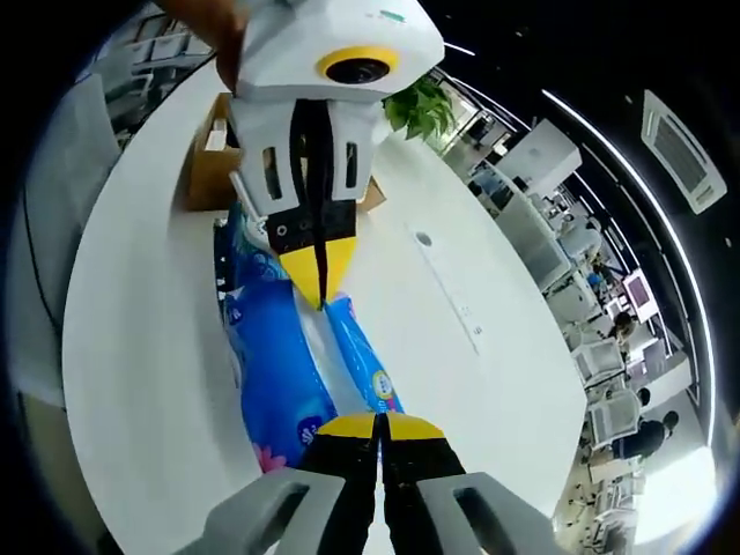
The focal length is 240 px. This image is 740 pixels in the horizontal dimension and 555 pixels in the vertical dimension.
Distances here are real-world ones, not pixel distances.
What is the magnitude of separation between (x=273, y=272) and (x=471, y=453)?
326mm

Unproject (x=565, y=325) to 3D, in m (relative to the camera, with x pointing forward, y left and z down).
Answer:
(2.186, -2.095, 0.310)

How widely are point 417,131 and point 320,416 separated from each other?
76.8cm

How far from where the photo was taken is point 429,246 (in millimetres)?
478

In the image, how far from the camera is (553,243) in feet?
2.609

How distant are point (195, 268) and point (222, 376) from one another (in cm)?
12.1

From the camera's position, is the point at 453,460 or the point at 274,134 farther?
the point at 274,134

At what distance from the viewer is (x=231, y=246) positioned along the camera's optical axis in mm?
213

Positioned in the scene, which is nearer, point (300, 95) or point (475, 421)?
point (300, 95)

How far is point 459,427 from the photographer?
284mm

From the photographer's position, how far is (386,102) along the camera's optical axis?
19.06 inches

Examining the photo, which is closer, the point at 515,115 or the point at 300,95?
the point at 300,95

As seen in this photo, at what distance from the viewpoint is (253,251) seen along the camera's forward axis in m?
0.188

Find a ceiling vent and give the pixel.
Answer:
(682,145)

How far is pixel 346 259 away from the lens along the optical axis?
5.61 inches

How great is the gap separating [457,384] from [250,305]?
293 millimetres

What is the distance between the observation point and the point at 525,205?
89.6cm

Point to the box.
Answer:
(206, 174)

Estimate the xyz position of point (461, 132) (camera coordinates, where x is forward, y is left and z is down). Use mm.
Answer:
(4997, -2079, -4286)

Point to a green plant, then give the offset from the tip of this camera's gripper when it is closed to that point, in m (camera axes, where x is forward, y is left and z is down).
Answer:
(422, 110), offset (0.389, -0.101, -0.570)
